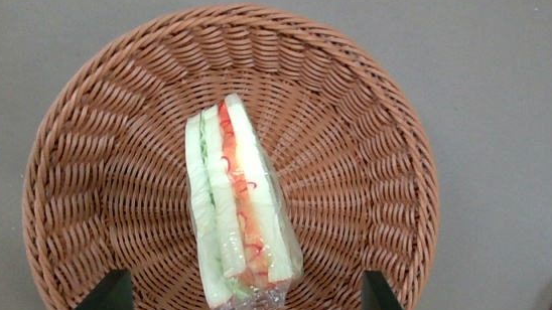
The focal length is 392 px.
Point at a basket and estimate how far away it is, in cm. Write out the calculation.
Position in the image: (95, 157)
Edges: (23, 196), (437, 196)
Apparent span = 437 - 23 = 414 px
Physical span ≈ 29.0 cm
Depth = focal length · physical span / apparent span = 392 · 29.0 / 414 = 27.5 cm
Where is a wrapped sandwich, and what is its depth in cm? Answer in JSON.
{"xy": [239, 207], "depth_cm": 22.5}
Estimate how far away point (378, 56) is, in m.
0.332
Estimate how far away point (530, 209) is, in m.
0.345
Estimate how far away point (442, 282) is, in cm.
34.3
